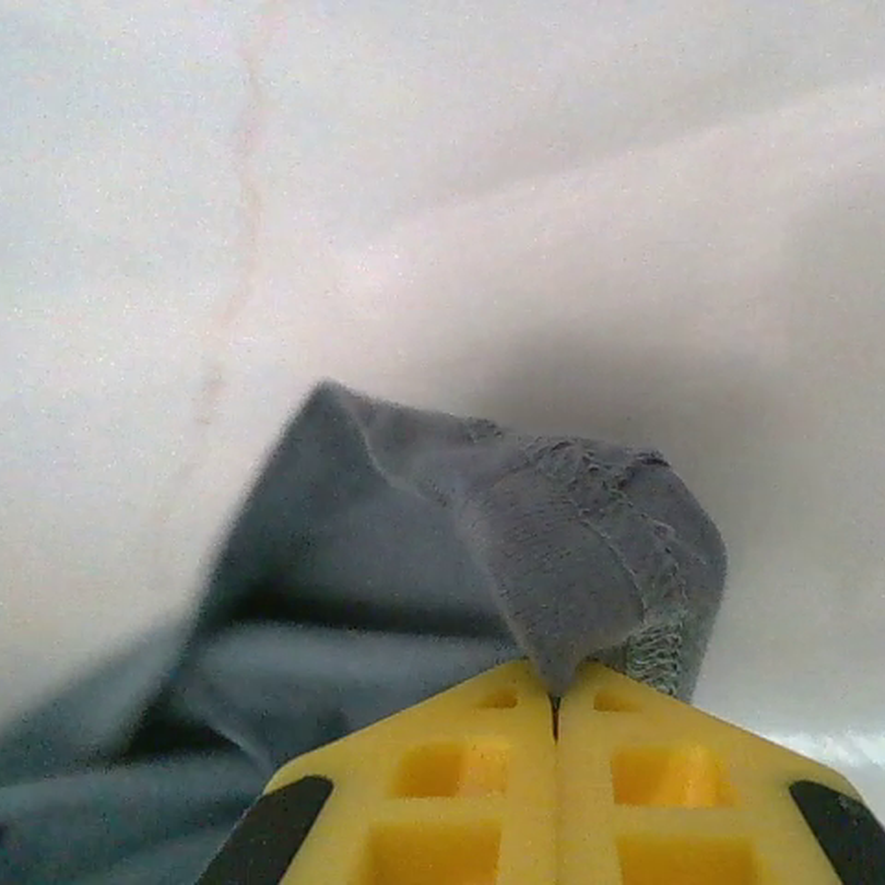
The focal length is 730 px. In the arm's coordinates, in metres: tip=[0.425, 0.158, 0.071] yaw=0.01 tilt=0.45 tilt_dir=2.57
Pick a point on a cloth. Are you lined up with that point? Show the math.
Cloth: pixel (408, 552)
Going straight down, the gripper lands at: (662, 557)
Gap right in the image ≈ -0.054 m
Gap up in the image ≈ -0.003 m
Image right, in the arm's axes = (cos(yaw), sin(yaw)) = (cos(0.01), sin(0.01)) = (1.000, 0.010)
Image up, in the arm's axes = (-sin(yaw), cos(yaw)) = (-0.010, 1.000)
Move = gap right * image right + gap up * image up = -0.054 * (1.000, 0.010) + (-0.003) * (-0.010, 1.000) = (-0.054, -0.004) m
Goal = tip + move = (0.425, 0.158) + (-0.054, -0.004) = (0.371, 0.154) m
Distance to move = sqrt((-0.054)^2 + (-0.004)^2) = 0.054 m
Lined up (within 0.02 m)? 0.054 >= 0.02, so no
